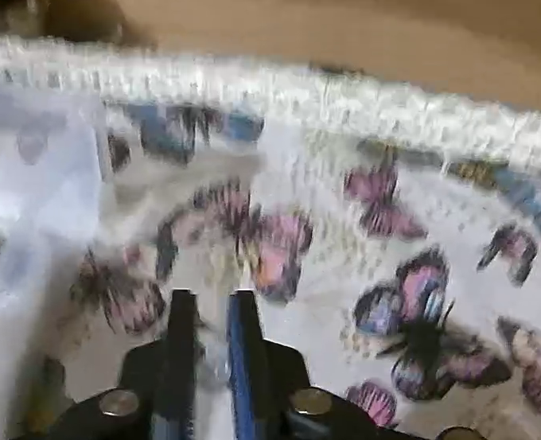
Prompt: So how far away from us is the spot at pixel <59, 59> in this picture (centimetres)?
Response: It's roughly 28 centimetres from the lens.

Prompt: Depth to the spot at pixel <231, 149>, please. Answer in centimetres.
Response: 28 centimetres or so.

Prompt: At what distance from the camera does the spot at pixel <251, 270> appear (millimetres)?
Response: About 236 millimetres.

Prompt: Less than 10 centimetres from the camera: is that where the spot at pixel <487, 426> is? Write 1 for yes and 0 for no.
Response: 0

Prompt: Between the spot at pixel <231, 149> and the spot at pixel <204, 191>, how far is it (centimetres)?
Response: 4 centimetres

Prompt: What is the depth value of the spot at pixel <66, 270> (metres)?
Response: It's 0.22 metres away.

